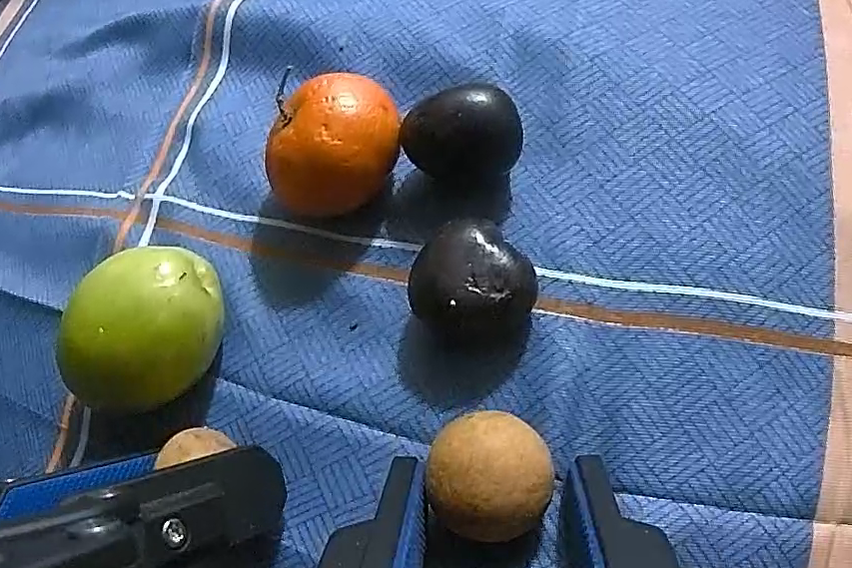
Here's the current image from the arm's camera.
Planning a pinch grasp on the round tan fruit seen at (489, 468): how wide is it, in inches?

Probably around 1.0 in.

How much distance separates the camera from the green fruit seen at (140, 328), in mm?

I'd say 125 mm.

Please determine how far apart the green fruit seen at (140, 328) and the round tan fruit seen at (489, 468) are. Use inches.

The distance is about 3.4 in.

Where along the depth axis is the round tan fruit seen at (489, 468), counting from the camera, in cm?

I'd say 11.1 cm.

